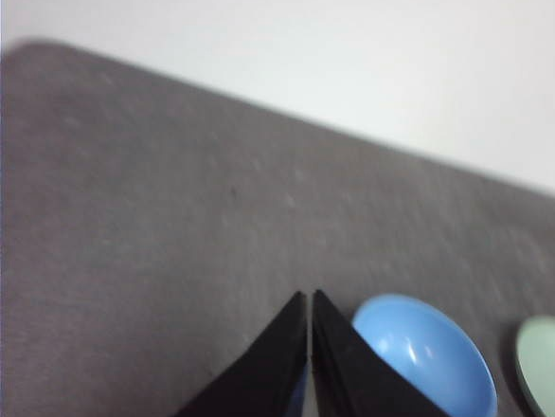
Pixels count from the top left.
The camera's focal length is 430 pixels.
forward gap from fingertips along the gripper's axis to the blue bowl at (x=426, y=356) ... 23.3 cm
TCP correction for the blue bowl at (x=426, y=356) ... right 11.1 cm; down 21.6 cm
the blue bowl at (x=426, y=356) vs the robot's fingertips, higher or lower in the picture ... lower
